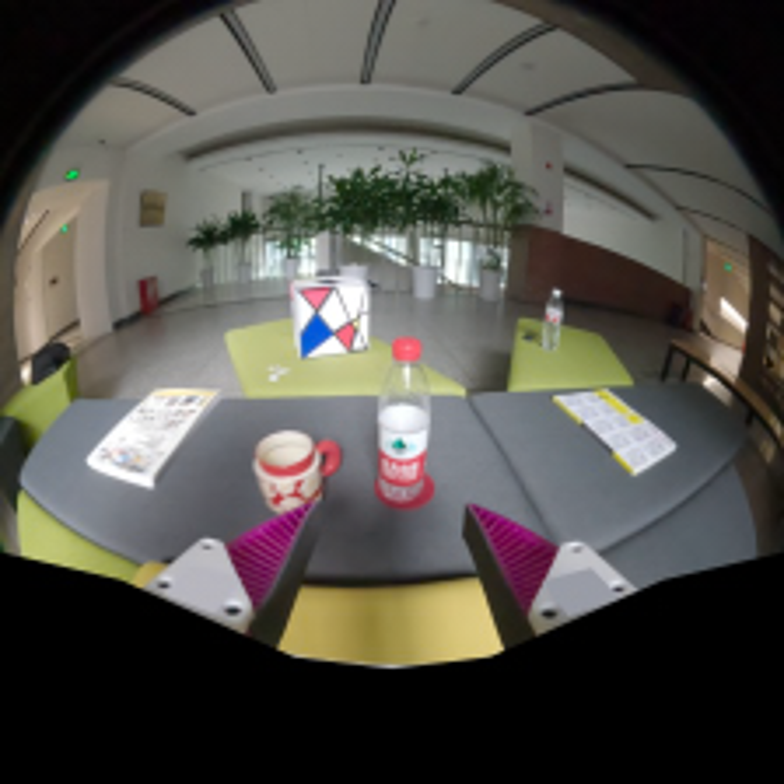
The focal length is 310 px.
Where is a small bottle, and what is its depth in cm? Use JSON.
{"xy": [404, 404], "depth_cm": 34.8}
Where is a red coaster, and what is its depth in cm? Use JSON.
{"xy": [428, 488], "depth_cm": 44.4}
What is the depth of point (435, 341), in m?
2.369
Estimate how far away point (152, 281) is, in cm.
352.8
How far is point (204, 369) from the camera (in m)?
1.781
